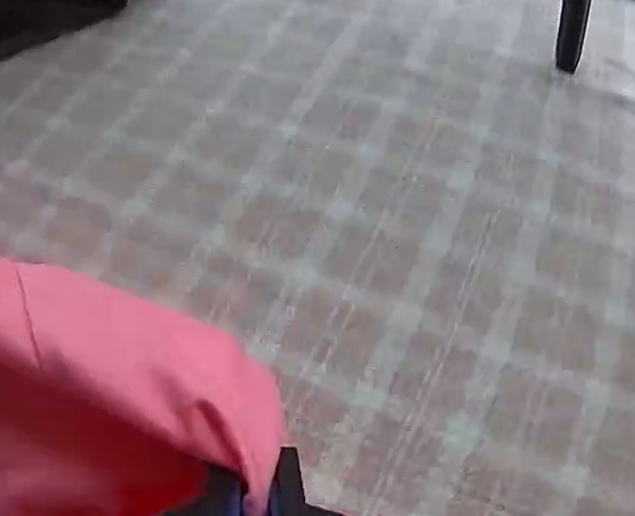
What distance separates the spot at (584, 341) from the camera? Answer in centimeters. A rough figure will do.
Its depth is about 24 centimeters.
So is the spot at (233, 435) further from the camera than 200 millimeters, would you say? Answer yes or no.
no
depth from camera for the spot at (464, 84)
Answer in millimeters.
It's 346 millimeters away.
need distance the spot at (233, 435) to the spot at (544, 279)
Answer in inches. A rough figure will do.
Roughly 8 inches.
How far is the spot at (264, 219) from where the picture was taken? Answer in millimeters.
Its depth is about 285 millimeters.
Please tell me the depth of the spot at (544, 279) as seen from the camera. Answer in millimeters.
Maybe 264 millimeters.
